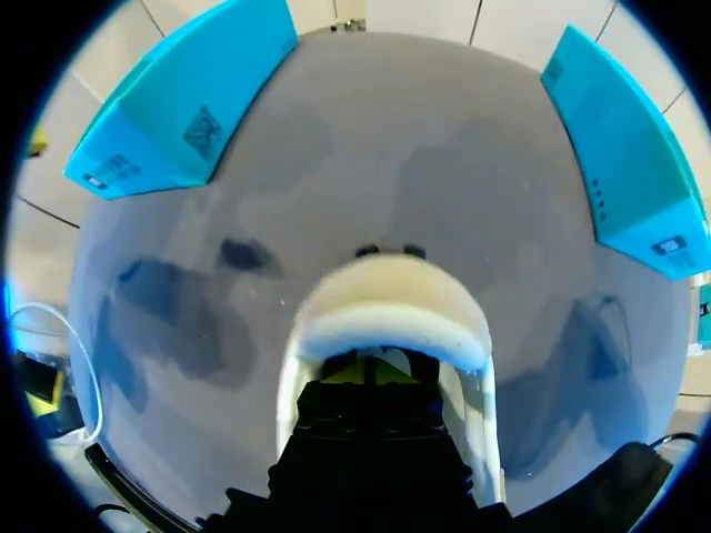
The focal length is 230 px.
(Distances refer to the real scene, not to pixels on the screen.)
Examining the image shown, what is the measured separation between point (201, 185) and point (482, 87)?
13.47 inches

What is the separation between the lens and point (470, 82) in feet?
0.643

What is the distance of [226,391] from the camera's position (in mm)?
152

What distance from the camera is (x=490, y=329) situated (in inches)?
6.07

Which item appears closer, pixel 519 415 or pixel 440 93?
pixel 519 415

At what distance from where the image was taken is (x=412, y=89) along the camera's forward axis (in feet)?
0.634

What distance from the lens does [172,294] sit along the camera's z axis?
167 millimetres

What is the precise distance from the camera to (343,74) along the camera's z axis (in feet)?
0.662

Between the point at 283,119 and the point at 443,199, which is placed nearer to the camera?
the point at 443,199

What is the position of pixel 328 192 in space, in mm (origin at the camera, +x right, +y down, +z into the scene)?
(-34, -63, 175)

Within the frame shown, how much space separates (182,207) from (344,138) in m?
0.184

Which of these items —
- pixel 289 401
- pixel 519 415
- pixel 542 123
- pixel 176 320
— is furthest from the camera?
pixel 542 123

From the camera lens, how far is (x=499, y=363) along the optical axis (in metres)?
0.149

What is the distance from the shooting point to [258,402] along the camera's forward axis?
0.150m

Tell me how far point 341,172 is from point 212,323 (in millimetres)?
167

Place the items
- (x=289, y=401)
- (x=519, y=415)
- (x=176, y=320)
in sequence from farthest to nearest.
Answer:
(x=176, y=320) → (x=519, y=415) → (x=289, y=401)

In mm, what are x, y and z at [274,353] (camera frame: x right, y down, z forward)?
(-72, 60, 156)

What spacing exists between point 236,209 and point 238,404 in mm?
169

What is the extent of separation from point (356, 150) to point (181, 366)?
0.259 meters

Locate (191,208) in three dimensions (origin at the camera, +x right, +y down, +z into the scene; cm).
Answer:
(-18.4, -6.6, 18.1)

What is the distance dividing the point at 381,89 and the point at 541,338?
28.5cm

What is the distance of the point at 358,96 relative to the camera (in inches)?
7.61
